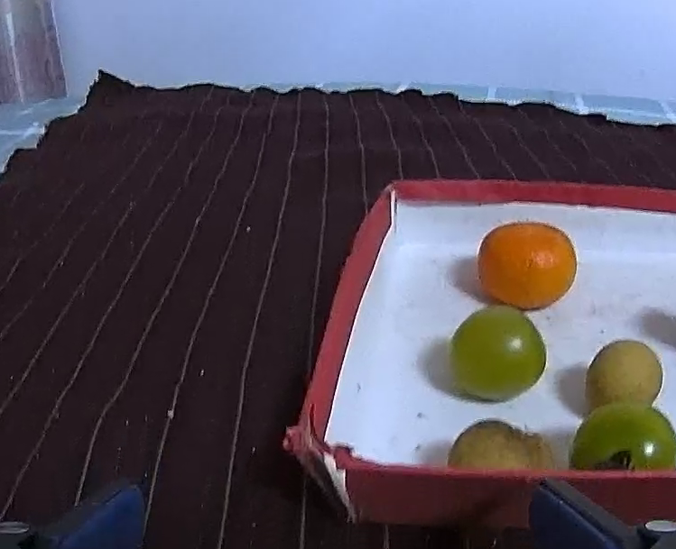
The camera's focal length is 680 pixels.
> Relative to the camera, is point [287, 149] farther off than point [485, 478]? True or false?
True
> how far away is point [287, 149] from point [485, 478]
(in centimeters)
37.6 centimeters
> Give me the range from the camera to point [461, 241]. (in centimeters)
33.7 centimeters
> Find the depth of point [224, 44]. (in centimeters)
102.8 centimeters
> Tell me the distance from the camera to point [19, 56]. (in centimeters)
111.6 centimeters
> Give me the range from the camera to point [552, 117]. (in centimeters)
55.7 centimeters
